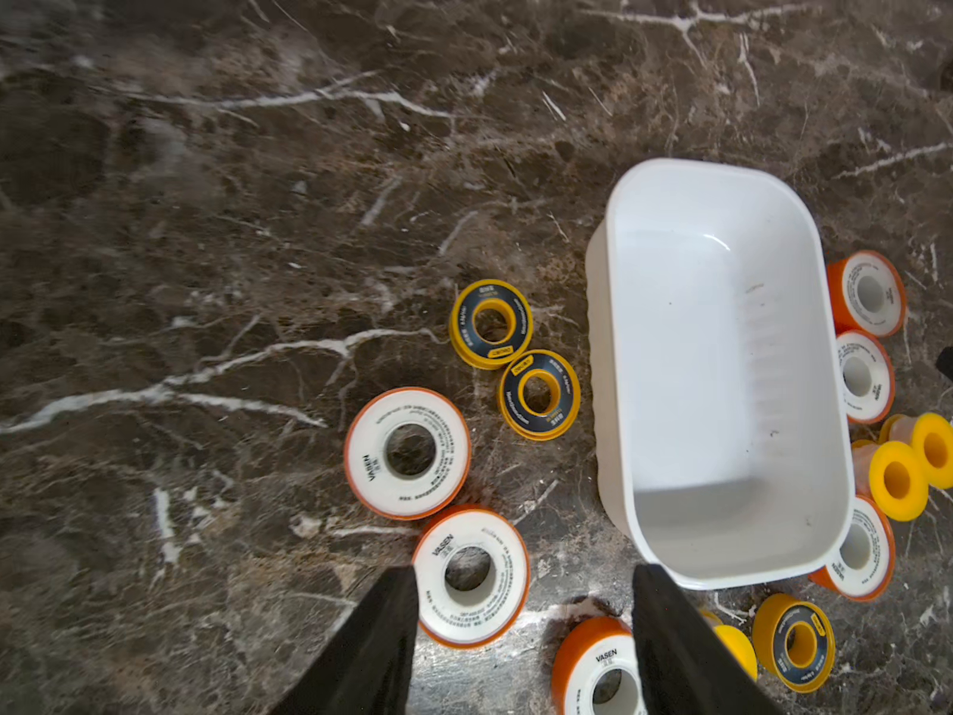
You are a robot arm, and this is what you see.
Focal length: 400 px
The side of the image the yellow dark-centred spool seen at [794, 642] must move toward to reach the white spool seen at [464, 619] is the left.
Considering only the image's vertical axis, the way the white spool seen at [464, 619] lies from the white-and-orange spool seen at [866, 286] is down.
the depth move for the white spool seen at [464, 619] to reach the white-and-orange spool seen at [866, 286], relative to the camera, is farther
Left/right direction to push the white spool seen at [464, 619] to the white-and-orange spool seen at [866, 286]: right.
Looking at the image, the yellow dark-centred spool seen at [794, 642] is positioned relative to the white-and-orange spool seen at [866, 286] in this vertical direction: down.
